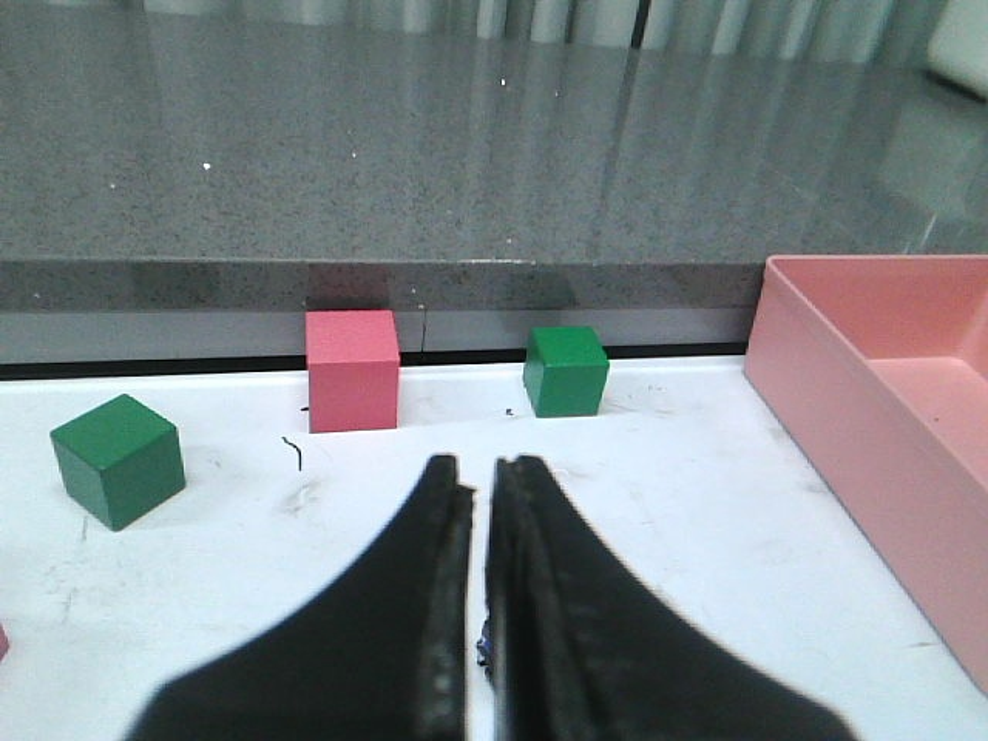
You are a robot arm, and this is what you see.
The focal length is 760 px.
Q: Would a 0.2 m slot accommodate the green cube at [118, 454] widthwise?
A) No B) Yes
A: B
